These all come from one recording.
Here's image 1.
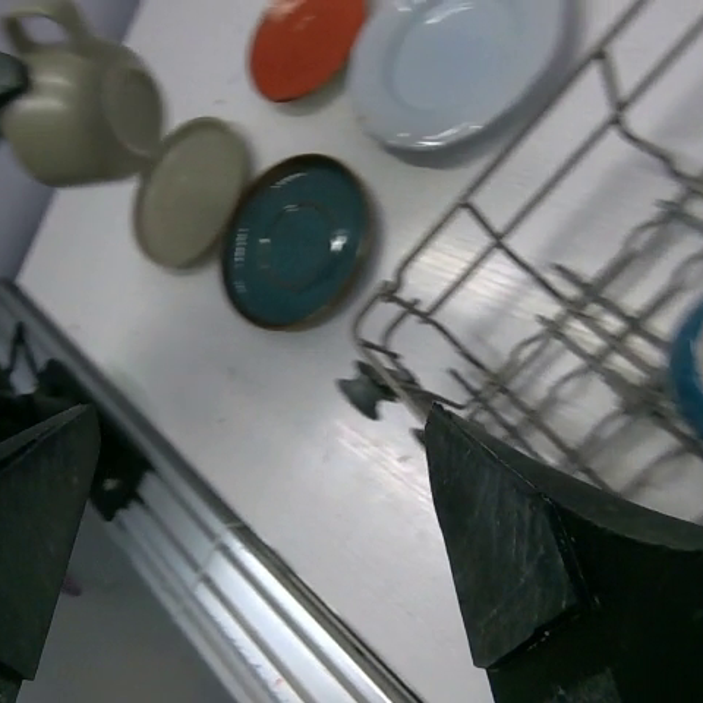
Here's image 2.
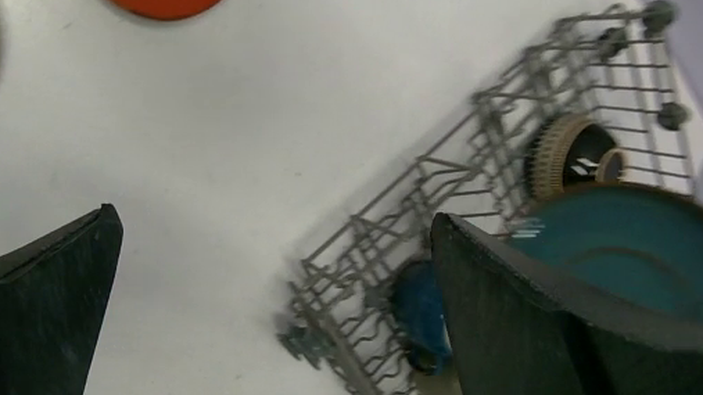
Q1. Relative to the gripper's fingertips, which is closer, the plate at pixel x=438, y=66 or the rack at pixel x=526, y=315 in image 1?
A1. The rack.

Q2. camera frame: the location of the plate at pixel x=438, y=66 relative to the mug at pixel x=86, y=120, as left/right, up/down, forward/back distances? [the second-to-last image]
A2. 19.3 centimeters right; 10.5 centimeters up; 16.8 centimeters forward.

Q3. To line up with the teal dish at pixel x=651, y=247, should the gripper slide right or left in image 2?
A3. Right.

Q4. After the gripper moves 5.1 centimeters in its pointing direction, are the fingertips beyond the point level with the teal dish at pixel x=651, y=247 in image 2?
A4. No.

